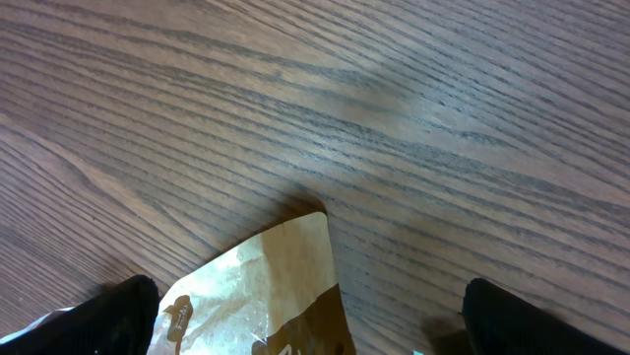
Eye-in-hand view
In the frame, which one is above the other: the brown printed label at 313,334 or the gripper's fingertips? the gripper's fingertips
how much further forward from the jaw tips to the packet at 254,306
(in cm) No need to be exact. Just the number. 3
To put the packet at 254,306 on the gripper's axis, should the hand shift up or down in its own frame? down
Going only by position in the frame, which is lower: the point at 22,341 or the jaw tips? the point at 22,341
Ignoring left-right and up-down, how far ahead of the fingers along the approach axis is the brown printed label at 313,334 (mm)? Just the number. 37
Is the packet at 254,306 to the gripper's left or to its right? left
